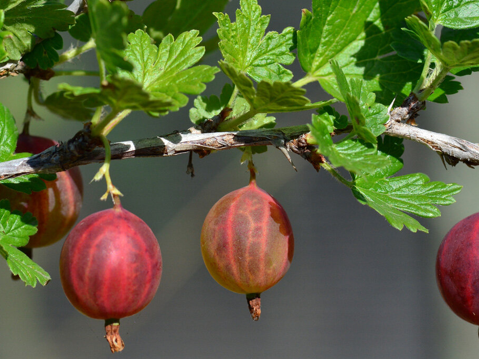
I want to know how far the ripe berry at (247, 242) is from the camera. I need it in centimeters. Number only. 12.2
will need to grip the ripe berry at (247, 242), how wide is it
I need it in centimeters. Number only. 1.6
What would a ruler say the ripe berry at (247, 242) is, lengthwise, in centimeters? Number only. 2.7
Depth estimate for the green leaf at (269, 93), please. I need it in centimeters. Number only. 11.0
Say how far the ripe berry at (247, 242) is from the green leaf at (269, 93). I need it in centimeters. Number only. 2.8
